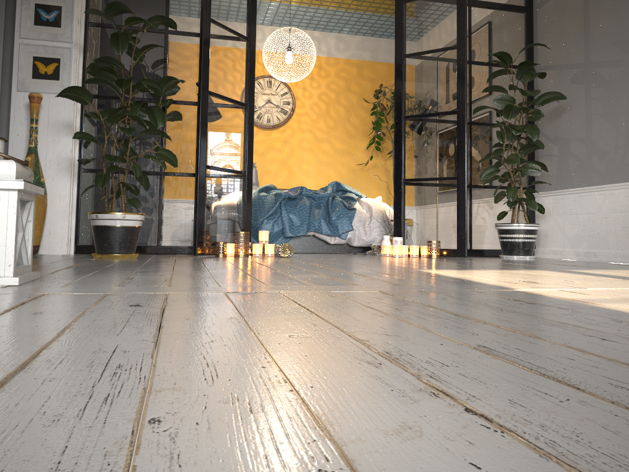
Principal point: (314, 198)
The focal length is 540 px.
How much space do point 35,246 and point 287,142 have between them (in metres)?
4.05

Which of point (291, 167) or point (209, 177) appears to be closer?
point (209, 177)

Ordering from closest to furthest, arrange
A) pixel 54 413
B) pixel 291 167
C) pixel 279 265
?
pixel 54 413, pixel 279 265, pixel 291 167

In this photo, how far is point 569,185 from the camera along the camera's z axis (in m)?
4.64

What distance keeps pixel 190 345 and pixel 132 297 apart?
2.20 feet

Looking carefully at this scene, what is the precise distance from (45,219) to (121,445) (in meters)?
3.73

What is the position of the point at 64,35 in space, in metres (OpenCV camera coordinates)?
(-1.86, -1.21, 4.04)

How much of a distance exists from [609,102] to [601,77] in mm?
234

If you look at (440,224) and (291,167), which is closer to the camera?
(440,224)

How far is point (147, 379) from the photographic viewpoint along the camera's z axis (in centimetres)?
63

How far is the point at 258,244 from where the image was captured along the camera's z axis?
4.06 metres

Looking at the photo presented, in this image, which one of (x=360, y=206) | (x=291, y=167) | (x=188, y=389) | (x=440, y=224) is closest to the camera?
(x=188, y=389)

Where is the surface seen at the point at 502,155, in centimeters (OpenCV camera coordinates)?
(167, -39, 482)

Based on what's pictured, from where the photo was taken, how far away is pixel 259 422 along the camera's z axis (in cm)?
48

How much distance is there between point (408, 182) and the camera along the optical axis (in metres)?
4.72

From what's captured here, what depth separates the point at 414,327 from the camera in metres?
1.01

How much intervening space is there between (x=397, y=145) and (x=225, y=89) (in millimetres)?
1575

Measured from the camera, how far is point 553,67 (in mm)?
4888

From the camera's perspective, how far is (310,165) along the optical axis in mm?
7345

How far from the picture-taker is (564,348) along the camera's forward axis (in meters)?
0.84

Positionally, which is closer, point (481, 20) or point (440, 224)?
point (440, 224)

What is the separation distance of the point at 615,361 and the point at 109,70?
3840 millimetres

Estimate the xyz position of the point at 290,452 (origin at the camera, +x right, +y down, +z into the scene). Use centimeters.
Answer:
(-2, 19, 42)
